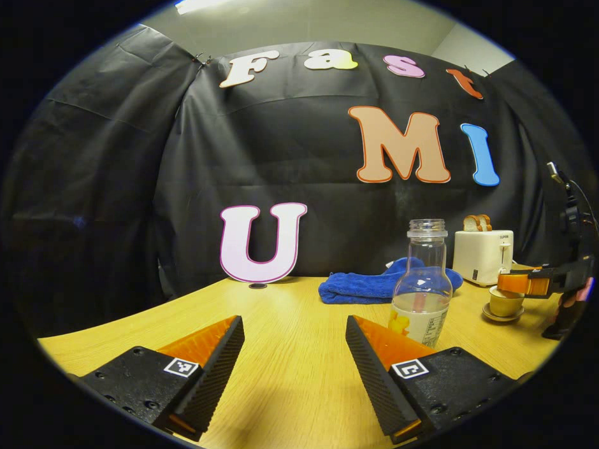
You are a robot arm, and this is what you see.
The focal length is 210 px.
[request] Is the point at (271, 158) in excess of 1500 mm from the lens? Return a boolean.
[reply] false
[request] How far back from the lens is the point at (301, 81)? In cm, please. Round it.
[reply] about 71 cm
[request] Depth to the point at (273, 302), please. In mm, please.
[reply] about 459 mm
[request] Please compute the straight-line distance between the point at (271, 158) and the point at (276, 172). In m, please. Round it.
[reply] about 0.07 m
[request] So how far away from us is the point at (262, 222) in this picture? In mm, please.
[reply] about 775 mm
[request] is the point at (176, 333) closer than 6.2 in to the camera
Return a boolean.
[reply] false
